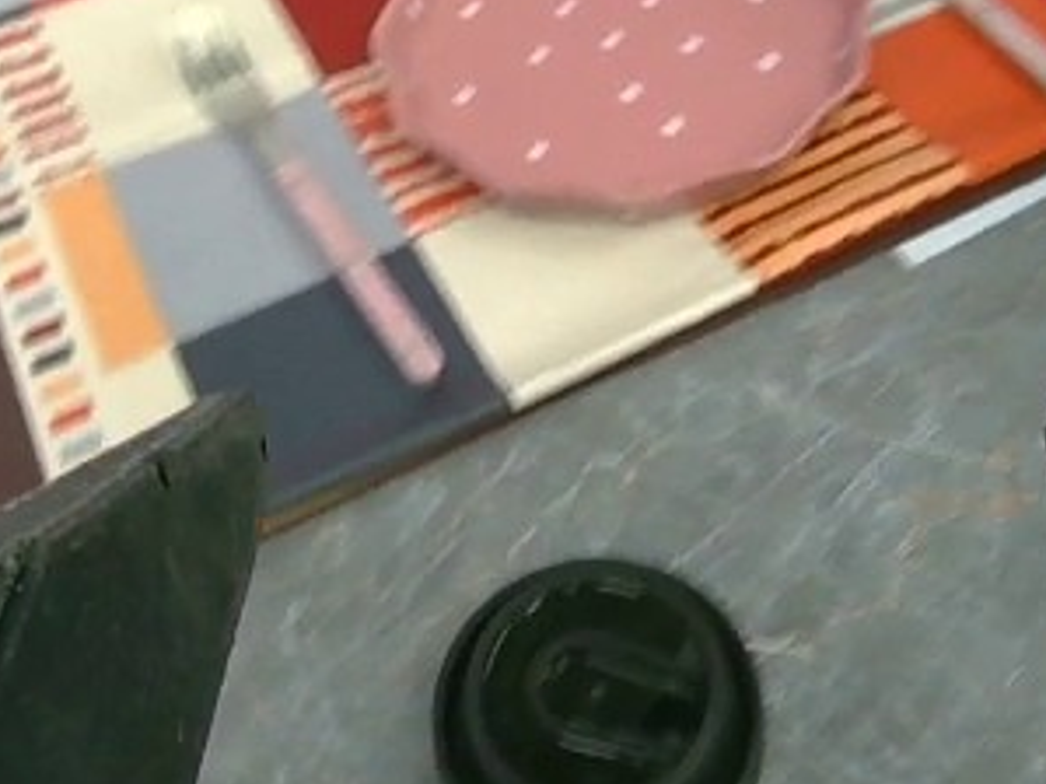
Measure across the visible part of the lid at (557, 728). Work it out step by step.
Actual span: about 8.8 cm
Opposite edges: (435, 728), (760, 728)
Span in the image = 760 - 435 = 325 px
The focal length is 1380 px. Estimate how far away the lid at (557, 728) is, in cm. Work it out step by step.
Distance from the camera = focal length * actual span / span in the image = 1380 * 8.8 / 325 = 37.4 cm
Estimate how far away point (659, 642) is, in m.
0.37
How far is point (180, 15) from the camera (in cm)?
58.1
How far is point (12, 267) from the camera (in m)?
0.51
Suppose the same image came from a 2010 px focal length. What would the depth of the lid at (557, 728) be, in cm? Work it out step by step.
Distance from the camera = focal length * actual span / span in the image = 2010 * 8.8 / 325 = 54.4 cm
